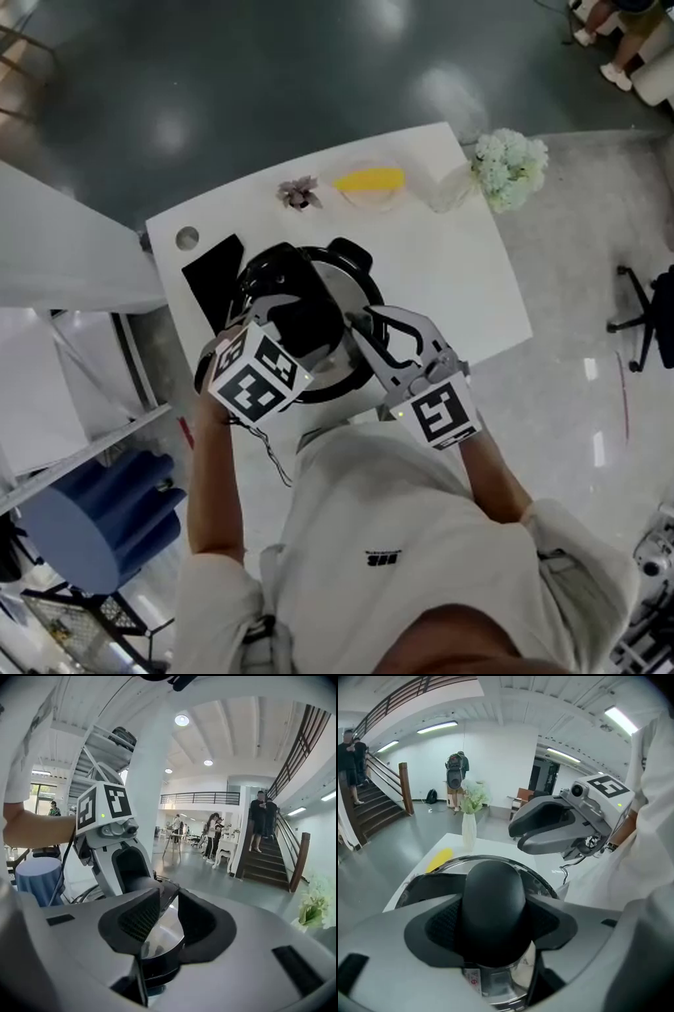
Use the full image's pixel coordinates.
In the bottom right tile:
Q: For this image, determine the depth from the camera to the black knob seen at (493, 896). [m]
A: Around 0.09 m
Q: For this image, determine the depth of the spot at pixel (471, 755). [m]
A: Around 2.12 m
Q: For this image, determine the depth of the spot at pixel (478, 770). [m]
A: Around 2.36 m
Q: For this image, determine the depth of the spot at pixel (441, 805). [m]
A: Around 2.58 m
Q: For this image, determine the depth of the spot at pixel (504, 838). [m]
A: Around 2.12 m
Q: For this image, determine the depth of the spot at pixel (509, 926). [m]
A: Around 0.07 m
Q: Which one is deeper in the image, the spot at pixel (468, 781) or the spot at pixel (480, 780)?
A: The spot at pixel (480, 780)
